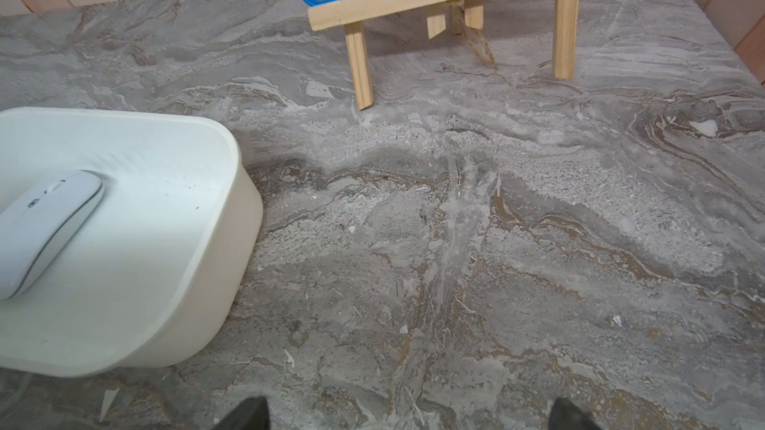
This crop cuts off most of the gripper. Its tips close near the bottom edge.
From the fingertips, the distance to the white mouse comes to 34.8 centimetres.
